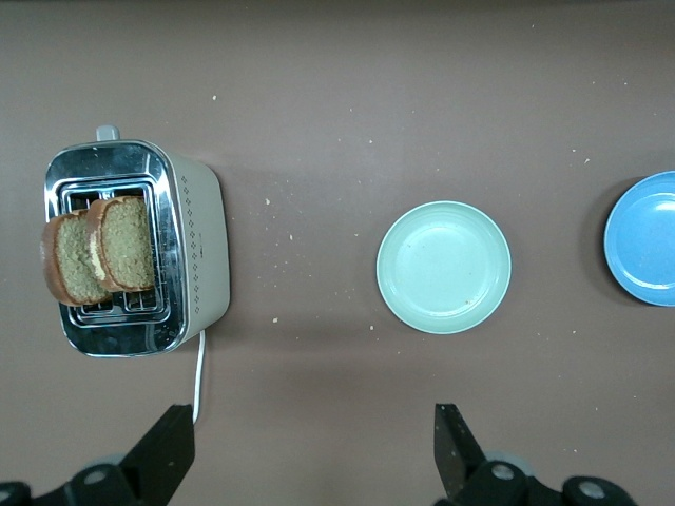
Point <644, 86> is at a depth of sixty centimetres.
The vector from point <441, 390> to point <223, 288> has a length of thirty-seven centimetres.
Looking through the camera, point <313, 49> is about sixty-one centimetres away.
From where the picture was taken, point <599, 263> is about sixty-two centimetres away.
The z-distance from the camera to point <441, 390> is sixty-four centimetres.
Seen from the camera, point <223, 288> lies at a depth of fifty-nine centimetres.
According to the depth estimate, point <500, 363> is sixty-four centimetres from the camera.
